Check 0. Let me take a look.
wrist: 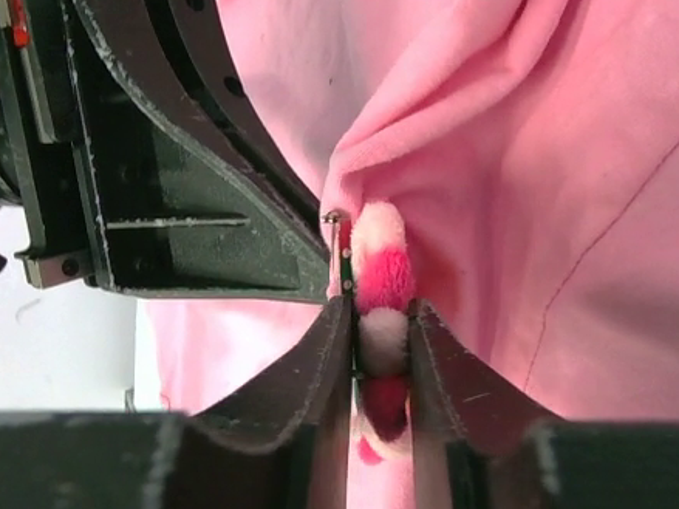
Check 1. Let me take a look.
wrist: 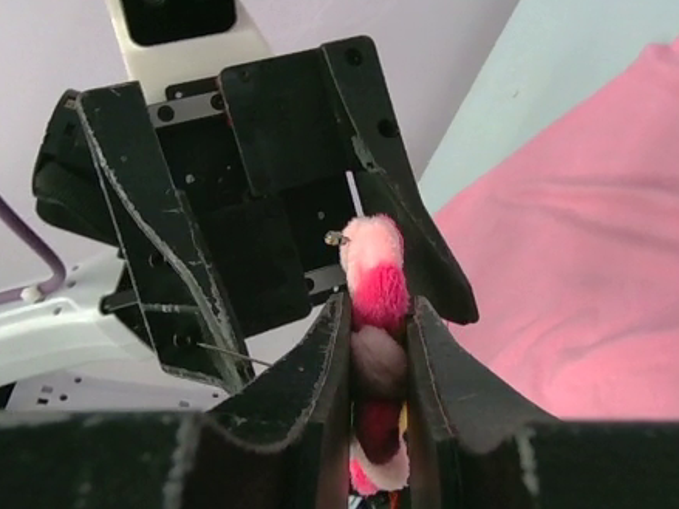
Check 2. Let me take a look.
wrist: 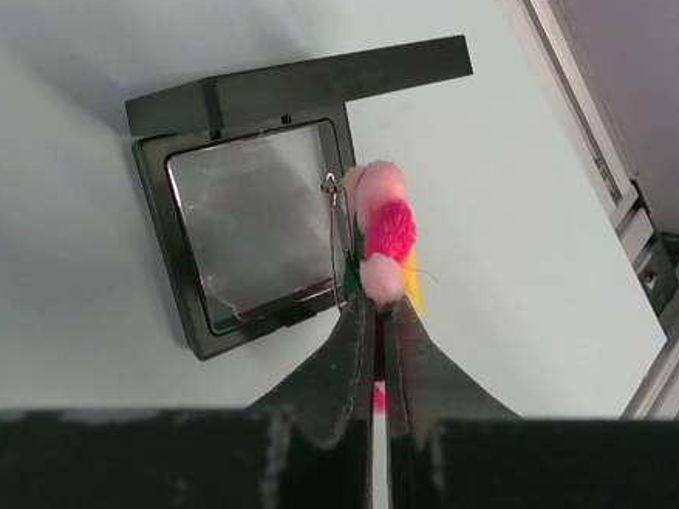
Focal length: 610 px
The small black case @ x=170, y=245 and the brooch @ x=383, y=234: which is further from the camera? small black case
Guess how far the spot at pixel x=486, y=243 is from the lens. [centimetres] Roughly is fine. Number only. 26
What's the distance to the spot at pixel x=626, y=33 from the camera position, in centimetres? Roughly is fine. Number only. 30
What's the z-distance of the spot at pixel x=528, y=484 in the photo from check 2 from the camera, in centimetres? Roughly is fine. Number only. 3
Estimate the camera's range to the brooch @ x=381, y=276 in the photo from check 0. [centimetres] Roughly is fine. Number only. 13
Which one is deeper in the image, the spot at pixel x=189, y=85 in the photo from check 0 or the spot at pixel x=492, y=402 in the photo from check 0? spot at pixel x=189, y=85 in the photo from check 0
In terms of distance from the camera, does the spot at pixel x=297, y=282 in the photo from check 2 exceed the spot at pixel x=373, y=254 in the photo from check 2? yes
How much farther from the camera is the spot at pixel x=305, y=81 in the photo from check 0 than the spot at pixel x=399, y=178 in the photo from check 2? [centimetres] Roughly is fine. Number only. 14
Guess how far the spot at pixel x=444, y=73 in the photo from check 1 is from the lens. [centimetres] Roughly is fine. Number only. 76
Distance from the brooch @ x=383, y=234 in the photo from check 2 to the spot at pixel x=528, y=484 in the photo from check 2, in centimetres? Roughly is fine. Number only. 11
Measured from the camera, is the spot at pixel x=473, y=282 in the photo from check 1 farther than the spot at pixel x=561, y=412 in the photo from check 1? yes
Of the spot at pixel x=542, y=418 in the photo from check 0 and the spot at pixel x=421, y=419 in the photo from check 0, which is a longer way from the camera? spot at pixel x=421, y=419 in the photo from check 0
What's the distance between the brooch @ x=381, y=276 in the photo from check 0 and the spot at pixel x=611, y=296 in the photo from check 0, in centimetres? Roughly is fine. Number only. 5
